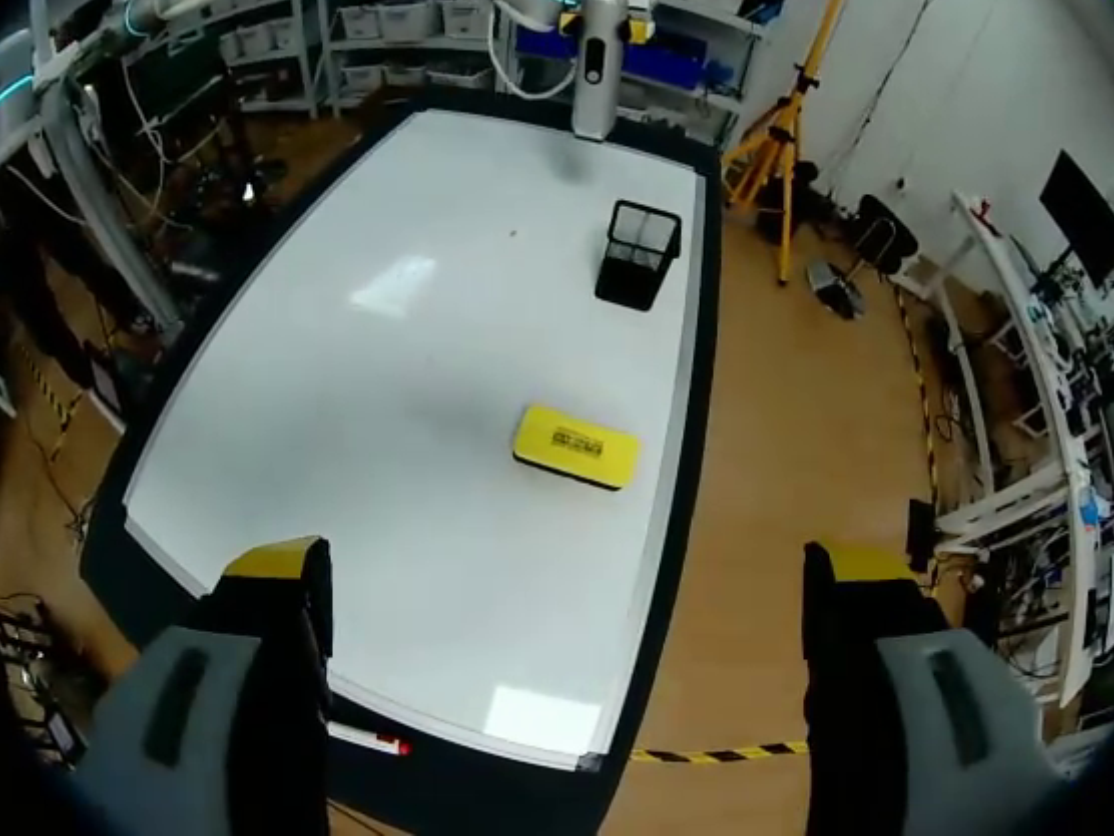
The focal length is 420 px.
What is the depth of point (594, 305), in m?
0.50
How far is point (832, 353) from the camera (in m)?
1.59
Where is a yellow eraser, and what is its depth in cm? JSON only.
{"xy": [560, 444], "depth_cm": 37.6}
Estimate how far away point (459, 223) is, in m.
0.55
